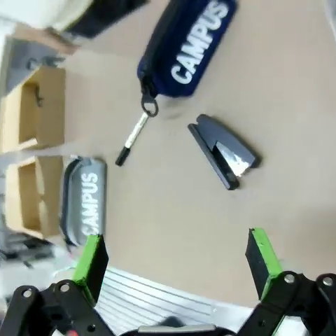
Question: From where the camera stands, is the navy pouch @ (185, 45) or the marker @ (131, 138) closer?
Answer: The navy pouch.

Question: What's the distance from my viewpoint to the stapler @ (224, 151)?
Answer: 37 centimeters.

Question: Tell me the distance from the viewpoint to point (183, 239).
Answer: 44 centimeters.

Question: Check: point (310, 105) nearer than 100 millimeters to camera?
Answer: No.

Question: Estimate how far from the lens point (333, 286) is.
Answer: 9 centimeters.

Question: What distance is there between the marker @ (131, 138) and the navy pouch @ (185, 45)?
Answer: 22 centimeters.

